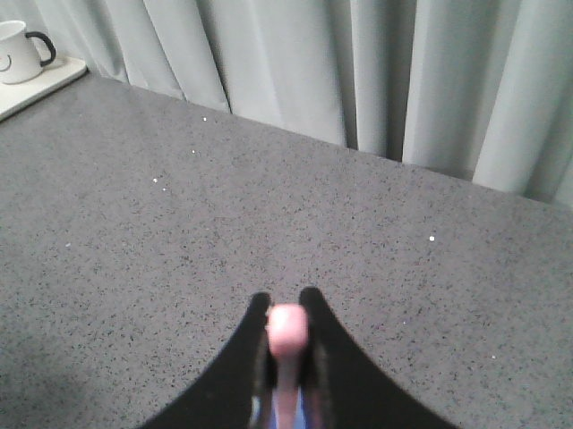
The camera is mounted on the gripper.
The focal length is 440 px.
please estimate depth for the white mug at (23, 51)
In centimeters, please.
approximately 79.3 centimeters
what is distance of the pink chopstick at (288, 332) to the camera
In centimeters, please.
approximately 8.9 centimeters
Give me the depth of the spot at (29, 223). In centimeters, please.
approximately 54.3 centimeters
